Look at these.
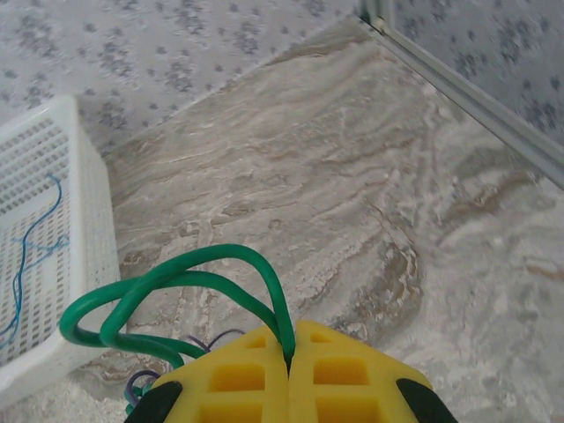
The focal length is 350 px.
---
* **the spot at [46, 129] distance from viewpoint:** 450 mm
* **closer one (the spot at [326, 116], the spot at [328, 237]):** the spot at [328, 237]
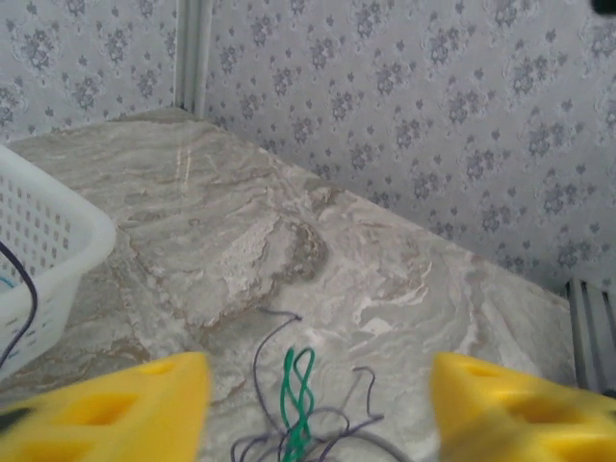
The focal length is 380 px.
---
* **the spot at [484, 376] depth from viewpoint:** 76 mm
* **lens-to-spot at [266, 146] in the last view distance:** 713 mm
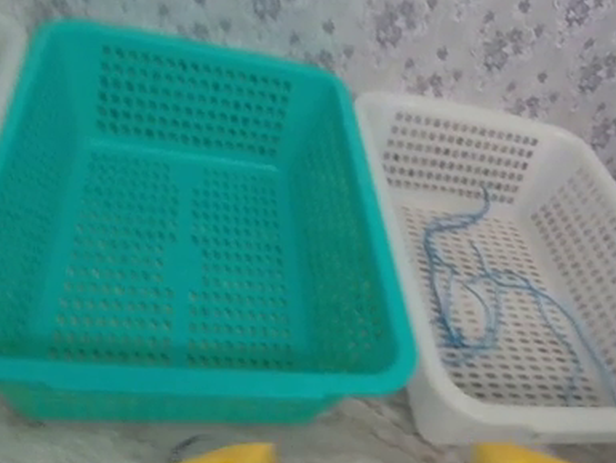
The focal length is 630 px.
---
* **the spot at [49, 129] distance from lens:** 507 mm
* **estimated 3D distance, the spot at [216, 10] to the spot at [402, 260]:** 285 mm
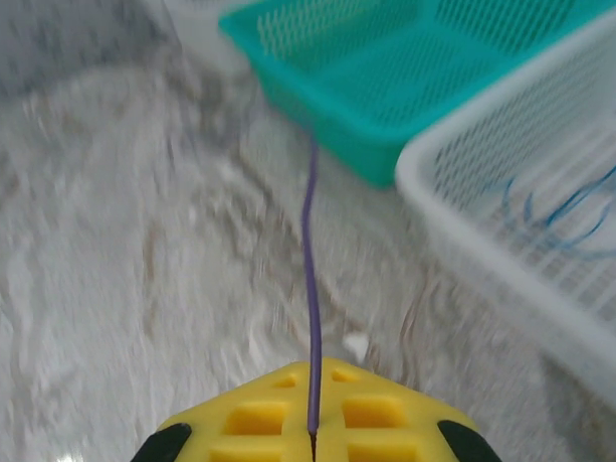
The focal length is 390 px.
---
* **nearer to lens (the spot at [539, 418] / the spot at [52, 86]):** the spot at [539, 418]
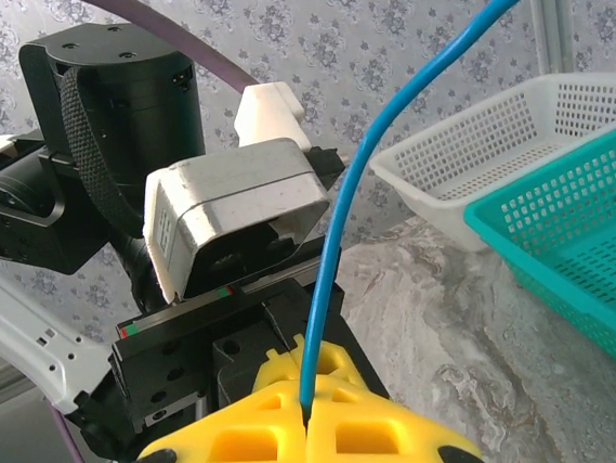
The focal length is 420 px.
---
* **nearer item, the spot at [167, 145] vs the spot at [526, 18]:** the spot at [167, 145]
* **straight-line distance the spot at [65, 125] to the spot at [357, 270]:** 525 mm
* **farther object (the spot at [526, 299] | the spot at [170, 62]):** the spot at [526, 299]
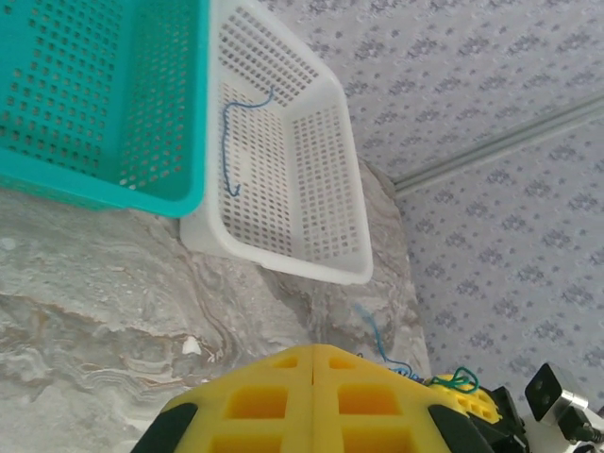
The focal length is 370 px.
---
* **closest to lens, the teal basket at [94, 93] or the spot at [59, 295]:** the spot at [59, 295]
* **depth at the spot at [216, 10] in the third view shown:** 557 mm
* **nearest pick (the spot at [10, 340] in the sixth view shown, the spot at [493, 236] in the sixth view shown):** the spot at [10, 340] in the sixth view shown
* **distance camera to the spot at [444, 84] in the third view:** 629 mm
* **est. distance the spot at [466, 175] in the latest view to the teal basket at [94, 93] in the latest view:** 801 mm
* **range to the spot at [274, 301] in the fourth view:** 324 mm
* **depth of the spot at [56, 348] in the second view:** 277 mm
